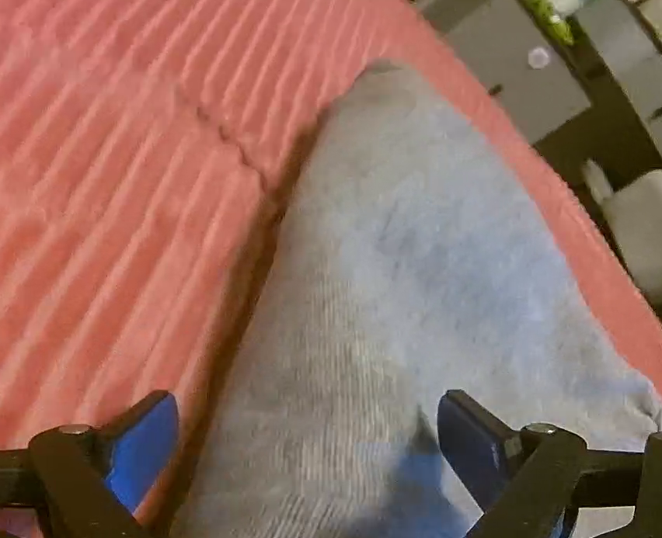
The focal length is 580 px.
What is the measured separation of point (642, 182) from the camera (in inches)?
54.39

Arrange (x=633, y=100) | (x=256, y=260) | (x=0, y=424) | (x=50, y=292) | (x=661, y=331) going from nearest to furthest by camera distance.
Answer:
(x=0, y=424) < (x=50, y=292) < (x=256, y=260) < (x=661, y=331) < (x=633, y=100)

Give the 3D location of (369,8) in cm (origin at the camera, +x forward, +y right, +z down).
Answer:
(46.9, 3.4, -22.2)

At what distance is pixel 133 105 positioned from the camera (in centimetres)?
22.3

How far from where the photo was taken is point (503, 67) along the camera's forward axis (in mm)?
1395

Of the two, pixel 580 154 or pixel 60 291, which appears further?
pixel 580 154

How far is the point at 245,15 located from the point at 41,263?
217 mm

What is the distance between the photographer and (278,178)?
0.269 m

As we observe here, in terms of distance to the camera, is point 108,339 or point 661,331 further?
point 661,331

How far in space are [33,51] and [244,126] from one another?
0.106 metres

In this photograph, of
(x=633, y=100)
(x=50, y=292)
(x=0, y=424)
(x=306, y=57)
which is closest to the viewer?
(x=0, y=424)

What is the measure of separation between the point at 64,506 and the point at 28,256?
0.111 m

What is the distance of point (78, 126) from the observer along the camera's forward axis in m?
0.198

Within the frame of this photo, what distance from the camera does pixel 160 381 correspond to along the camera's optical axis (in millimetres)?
179

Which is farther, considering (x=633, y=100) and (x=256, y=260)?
(x=633, y=100)

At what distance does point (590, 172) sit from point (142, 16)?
153.9 cm

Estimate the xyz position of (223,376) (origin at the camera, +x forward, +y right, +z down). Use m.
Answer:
(0.198, -0.037, 0.037)

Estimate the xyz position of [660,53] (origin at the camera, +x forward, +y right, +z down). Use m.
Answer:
(1.285, 0.855, -0.554)

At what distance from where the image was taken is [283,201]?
26.6cm

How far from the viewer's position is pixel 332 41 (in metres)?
0.384

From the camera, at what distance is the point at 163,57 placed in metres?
0.250

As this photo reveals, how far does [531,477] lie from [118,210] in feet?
0.530

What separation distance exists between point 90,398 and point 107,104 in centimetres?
11.7
